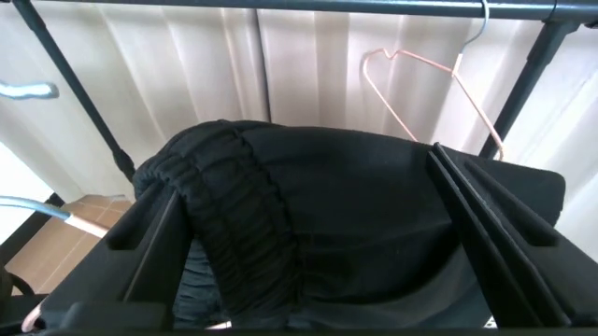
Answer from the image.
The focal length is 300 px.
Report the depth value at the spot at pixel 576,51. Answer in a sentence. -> In camera coordinates, the spot at pixel 576,51 has a depth of 51.9 centimetres.
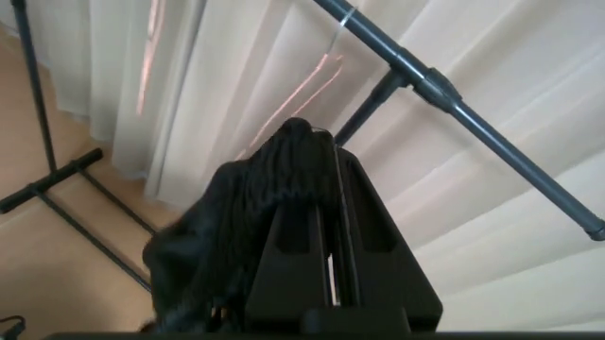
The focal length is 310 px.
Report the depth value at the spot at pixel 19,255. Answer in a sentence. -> In camera coordinates, the spot at pixel 19,255 has a depth of 103.5 centimetres.
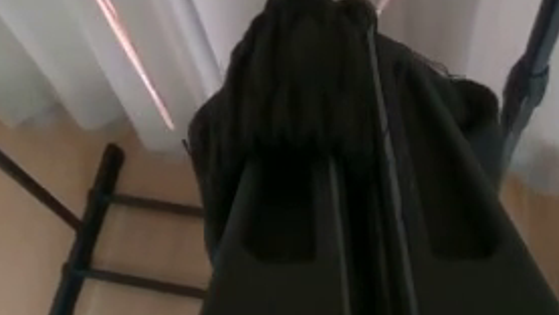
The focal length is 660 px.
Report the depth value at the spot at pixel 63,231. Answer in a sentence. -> In camera coordinates, the spot at pixel 63,231 has a depth of 147.2 centimetres.
